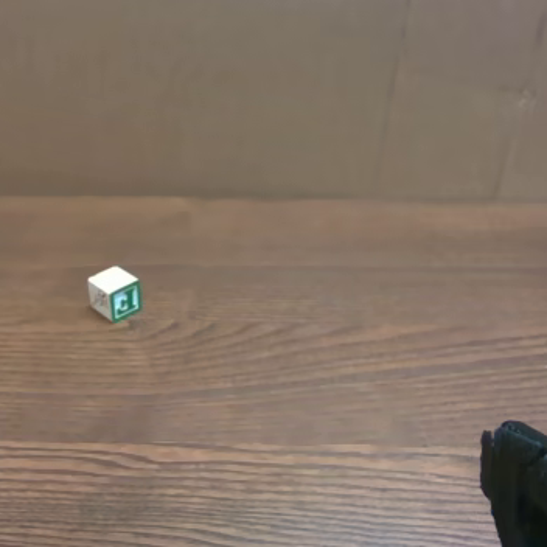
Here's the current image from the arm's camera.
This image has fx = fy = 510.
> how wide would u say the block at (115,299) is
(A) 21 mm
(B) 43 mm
B
